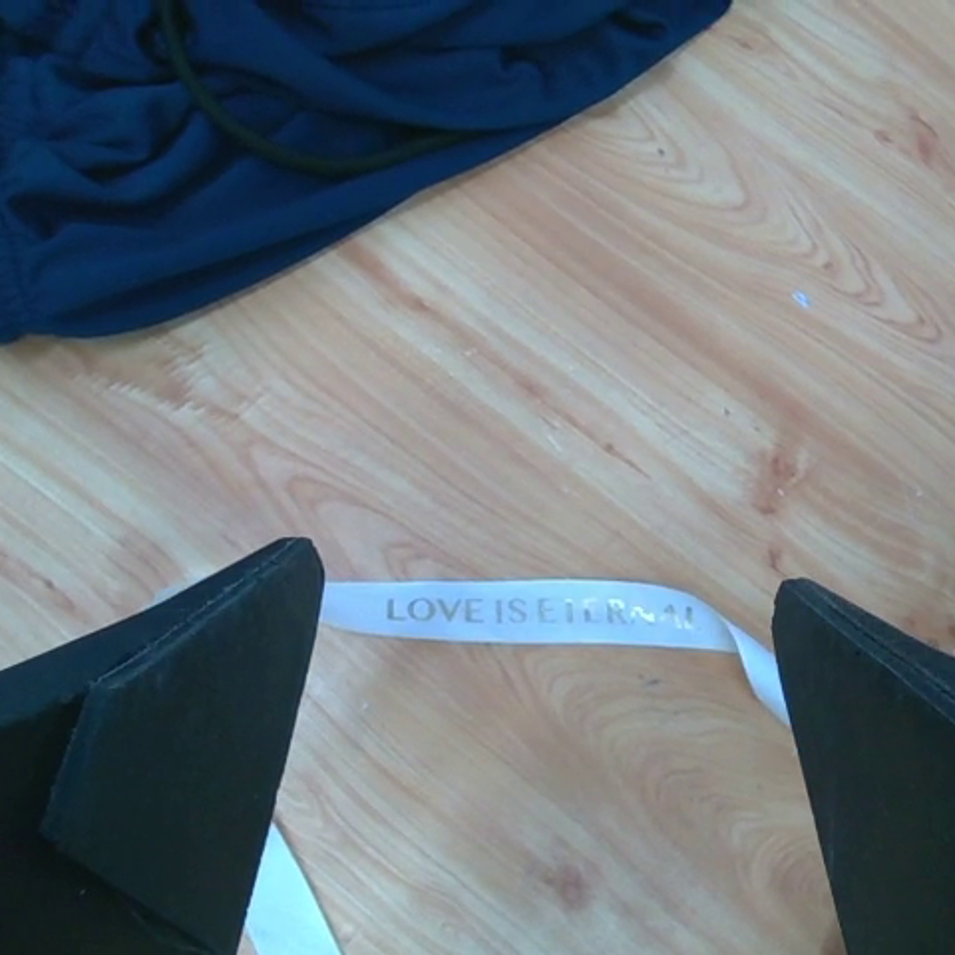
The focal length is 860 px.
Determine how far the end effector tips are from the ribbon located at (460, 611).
16.3 cm

